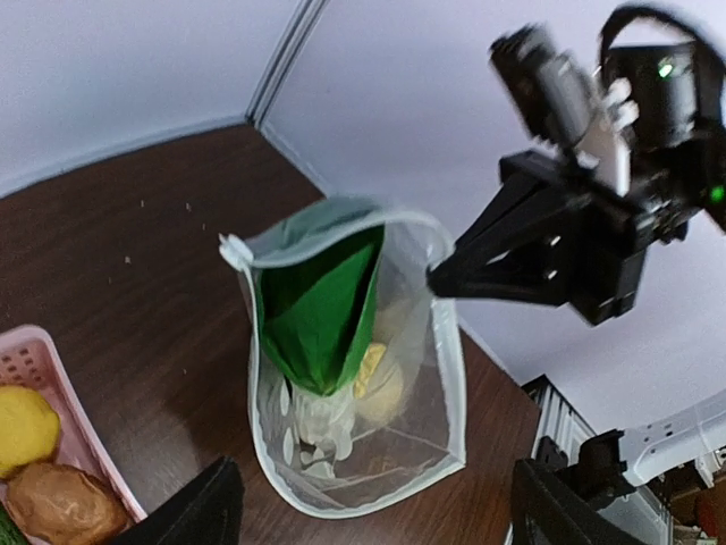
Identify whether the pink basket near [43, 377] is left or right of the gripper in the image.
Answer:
Should be left.
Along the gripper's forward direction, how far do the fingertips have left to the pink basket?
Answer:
Roughly 3.9 in.
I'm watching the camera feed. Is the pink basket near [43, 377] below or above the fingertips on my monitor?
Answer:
In the picture, the pink basket near [43, 377] is above the fingertips.
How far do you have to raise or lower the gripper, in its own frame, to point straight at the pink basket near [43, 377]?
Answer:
It's 2.6 in down.
